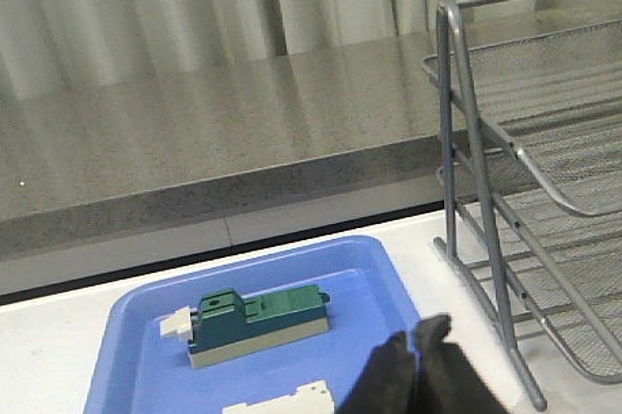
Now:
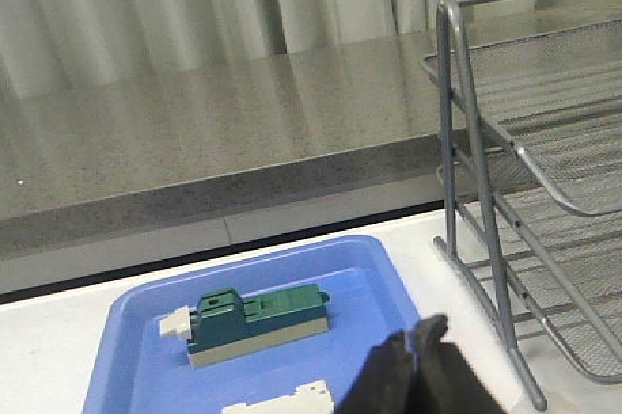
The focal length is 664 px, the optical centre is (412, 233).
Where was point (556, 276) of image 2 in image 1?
[555, 276]
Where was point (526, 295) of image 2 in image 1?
[525, 295]
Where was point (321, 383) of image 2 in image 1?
[321, 383]
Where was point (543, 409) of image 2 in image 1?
[543, 409]
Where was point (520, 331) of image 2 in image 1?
[520, 332]
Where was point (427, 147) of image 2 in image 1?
[427, 148]
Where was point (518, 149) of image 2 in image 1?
[517, 150]
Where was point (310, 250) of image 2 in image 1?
[310, 251]
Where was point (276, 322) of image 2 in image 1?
[277, 322]
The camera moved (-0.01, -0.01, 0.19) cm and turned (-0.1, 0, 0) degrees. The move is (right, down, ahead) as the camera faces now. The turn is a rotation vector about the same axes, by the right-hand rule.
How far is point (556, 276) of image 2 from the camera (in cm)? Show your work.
Match in image 1: (555, 276)
Lens distortion: small
Corrected for the turn = (555, 276) rotated by (0.1, 0, 0) degrees = (555, 275)
Parallax in x = 555 - 556 = -1 px, too small to triangulate
Depth ≈ 39.3 cm
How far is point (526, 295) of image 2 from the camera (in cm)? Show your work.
Match in image 1: (525, 295)
Lens distortion: small
Corrected for the turn = (525, 295) rotated by (0.1, 0, 0) degrees = (525, 294)
Parallax in x = 525 - 526 = -1 px, too small to triangulate
Depth ≈ 47.4 cm
